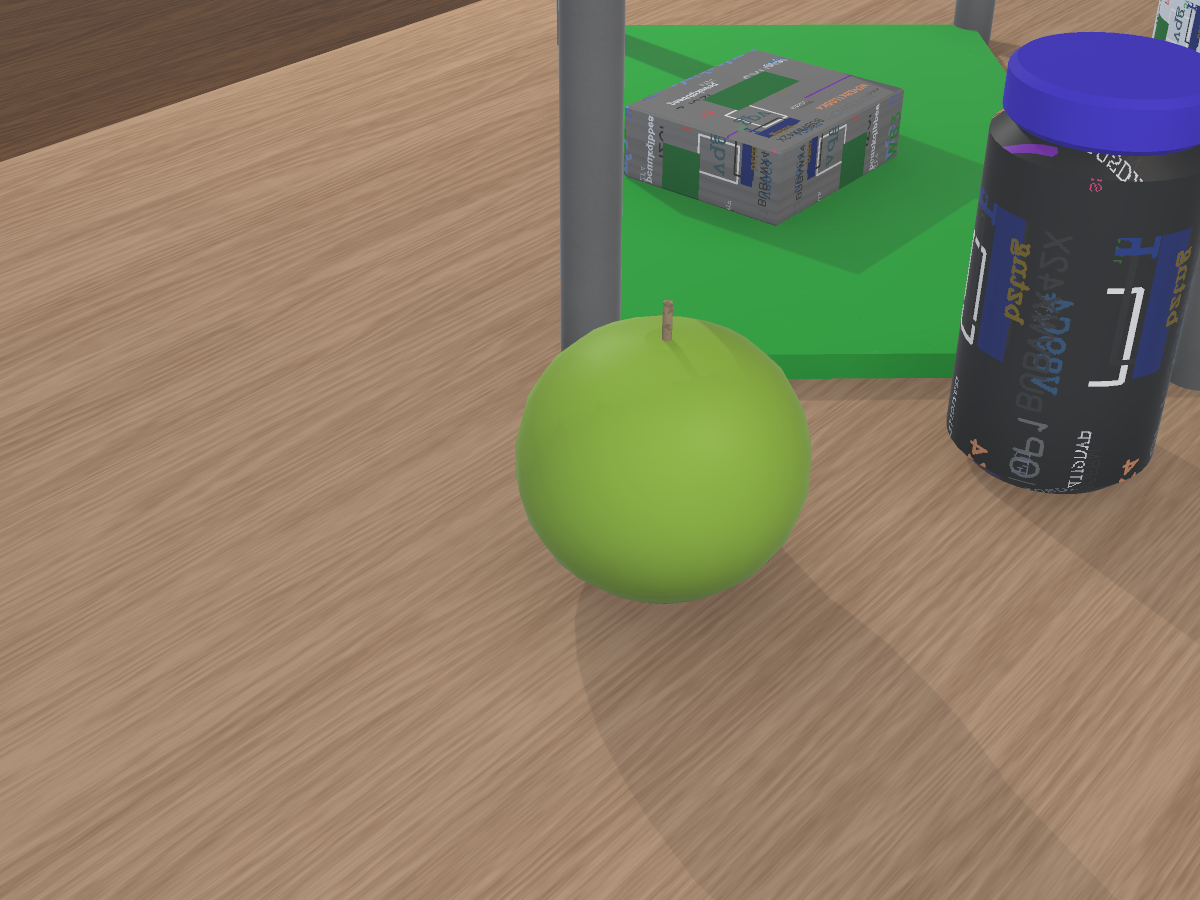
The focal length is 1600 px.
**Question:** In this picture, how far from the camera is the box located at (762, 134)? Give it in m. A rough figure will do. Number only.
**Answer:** 0.59

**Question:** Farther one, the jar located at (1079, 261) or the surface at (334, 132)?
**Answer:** surface at (334, 132)

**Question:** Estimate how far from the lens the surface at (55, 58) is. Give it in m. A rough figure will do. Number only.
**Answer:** 2.76

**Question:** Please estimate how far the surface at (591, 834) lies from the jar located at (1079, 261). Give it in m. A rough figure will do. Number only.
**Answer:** 0.20

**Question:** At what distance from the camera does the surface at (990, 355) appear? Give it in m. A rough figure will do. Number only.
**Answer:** 0.45

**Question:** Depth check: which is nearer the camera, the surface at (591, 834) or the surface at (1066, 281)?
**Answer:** surface at (591, 834)

